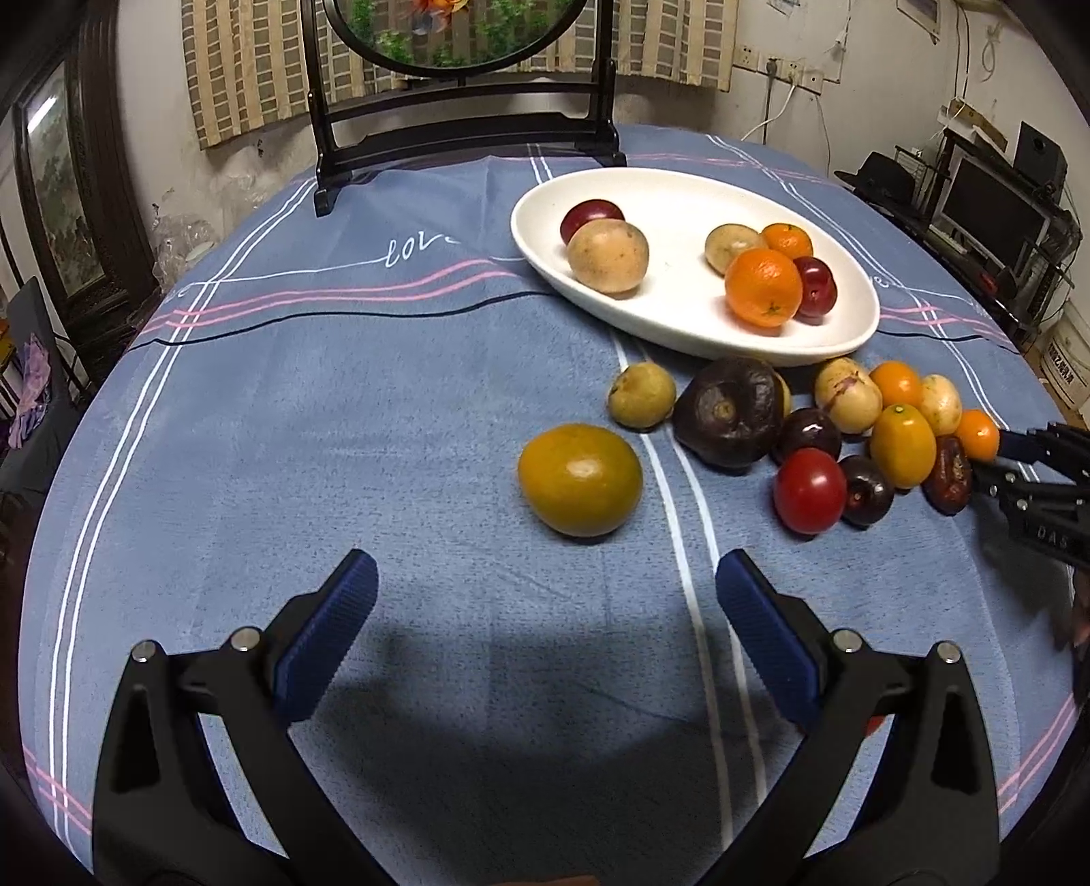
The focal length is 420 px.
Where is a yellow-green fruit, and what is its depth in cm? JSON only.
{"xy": [580, 477], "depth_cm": 12.7}
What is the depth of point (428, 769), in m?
0.093
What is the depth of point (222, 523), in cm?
14.2
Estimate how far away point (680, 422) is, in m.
0.167
